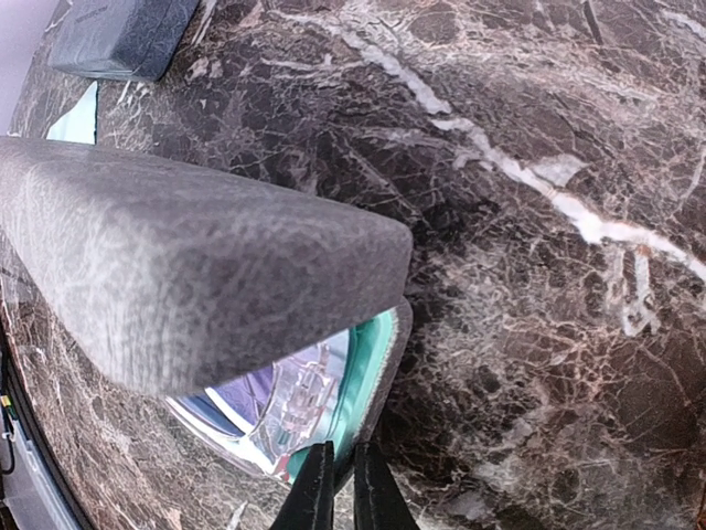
**Question:** i need the depth for pixel 266,198
(in cm)
**Answer:** 5.7

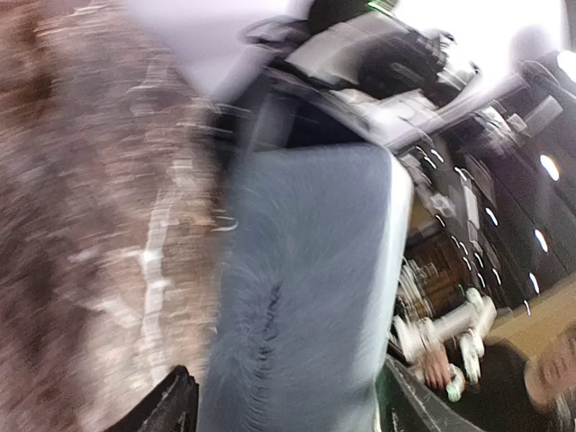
**Question:** i need the depth for pixel 493,145
(in cm)
**Answer:** 209.8

